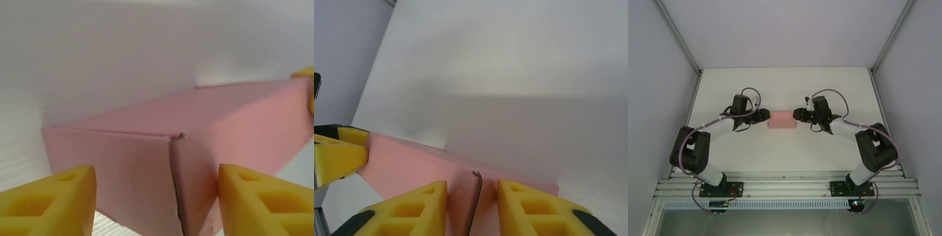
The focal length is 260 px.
**gripper to the paper box at (241, 116): go left or go right?**
Right

**How far in the gripper's pointing direction does the paper box at (241, 116) lie beyond the fingertips? No need to be exact.**
0.02 m

**Figure out if the end effector must move up or down in its own image frame to point at the paper box at (241, 116).**
Up

